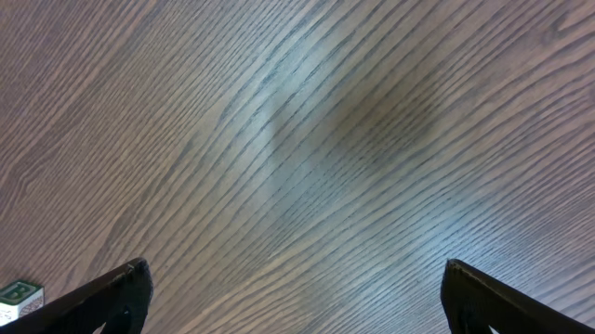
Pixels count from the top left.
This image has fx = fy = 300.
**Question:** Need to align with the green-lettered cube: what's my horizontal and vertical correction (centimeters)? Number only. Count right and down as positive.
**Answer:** -27.5, 17.2

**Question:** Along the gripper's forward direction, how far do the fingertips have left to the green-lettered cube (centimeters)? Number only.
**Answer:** 14.5

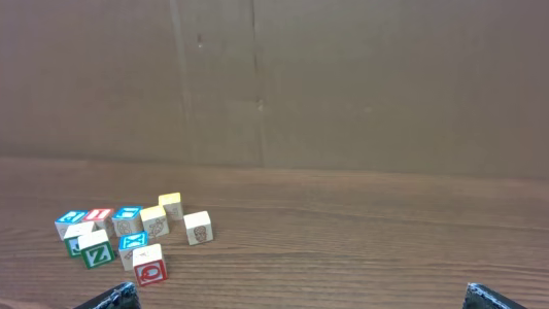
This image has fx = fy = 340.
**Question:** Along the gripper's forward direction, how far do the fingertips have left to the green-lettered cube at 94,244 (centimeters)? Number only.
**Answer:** 24.7

